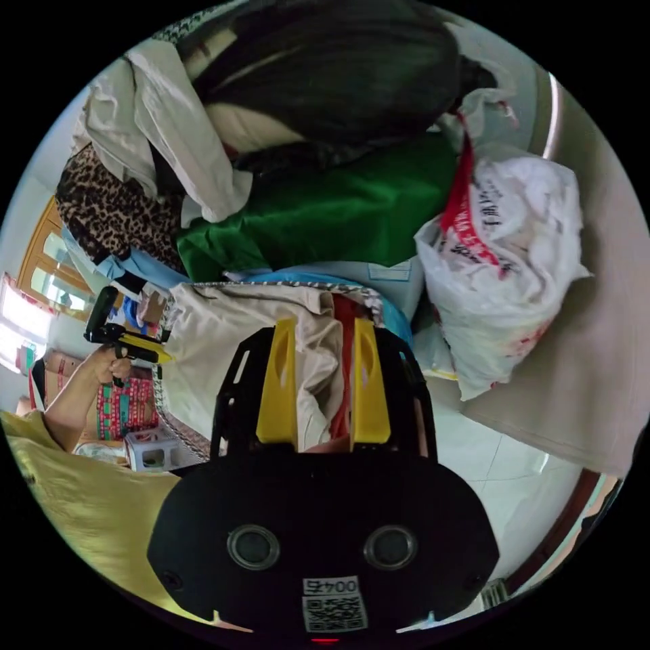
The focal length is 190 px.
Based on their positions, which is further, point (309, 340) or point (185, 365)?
point (185, 365)

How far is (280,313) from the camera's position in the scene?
1.022 feet

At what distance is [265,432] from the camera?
0.195ft

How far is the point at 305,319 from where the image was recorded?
11.40 inches

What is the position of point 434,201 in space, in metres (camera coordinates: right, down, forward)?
(0.150, -0.179, 0.201)

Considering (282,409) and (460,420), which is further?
(460,420)

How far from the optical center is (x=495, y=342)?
0.28 meters

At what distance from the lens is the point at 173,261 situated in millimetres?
540

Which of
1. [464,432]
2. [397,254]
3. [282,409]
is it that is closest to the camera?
[282,409]

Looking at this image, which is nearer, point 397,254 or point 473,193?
point 473,193

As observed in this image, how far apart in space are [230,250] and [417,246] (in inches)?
15.51

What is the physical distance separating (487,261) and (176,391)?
2.182ft

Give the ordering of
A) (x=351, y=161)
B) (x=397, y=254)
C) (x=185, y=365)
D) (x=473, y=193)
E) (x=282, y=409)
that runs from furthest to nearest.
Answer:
(x=185, y=365)
(x=397, y=254)
(x=351, y=161)
(x=473, y=193)
(x=282, y=409)

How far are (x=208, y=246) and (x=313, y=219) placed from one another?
0.968ft

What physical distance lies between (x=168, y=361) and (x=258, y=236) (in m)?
0.39

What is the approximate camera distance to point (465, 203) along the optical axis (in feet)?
0.59

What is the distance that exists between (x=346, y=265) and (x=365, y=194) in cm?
17.0

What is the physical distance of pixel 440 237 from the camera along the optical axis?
9.12 inches

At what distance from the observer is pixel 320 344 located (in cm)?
27.6

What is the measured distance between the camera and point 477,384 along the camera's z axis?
0.49m

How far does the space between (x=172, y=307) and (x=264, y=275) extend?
0.920ft

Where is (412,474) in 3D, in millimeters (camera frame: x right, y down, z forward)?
(26, 43, 43)

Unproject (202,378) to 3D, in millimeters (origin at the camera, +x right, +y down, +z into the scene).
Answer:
(-280, 108, 364)
